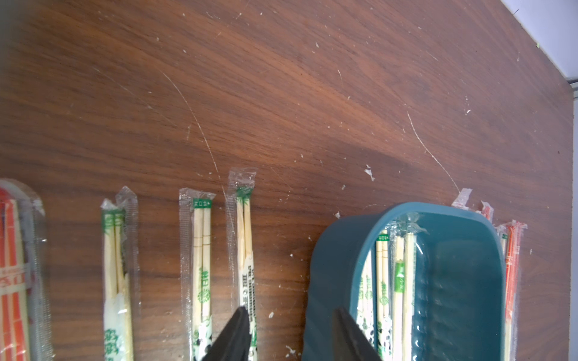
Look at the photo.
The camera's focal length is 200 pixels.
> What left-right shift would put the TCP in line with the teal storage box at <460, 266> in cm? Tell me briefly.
Approximately 16.9 centimetres right.
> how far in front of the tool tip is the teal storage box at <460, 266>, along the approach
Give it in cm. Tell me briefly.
8.6 centimetres along the approach axis.
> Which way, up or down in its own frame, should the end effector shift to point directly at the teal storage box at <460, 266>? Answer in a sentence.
The gripper should go down.
